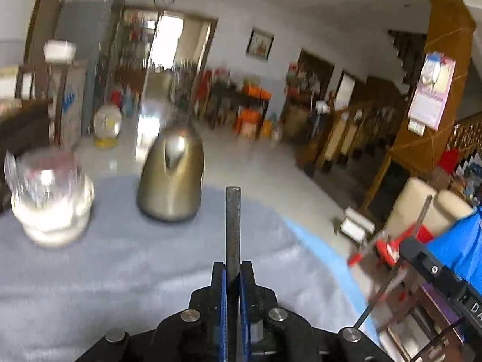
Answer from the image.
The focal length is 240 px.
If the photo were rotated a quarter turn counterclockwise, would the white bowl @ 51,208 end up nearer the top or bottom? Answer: Bottom
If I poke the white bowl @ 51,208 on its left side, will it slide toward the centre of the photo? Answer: Yes
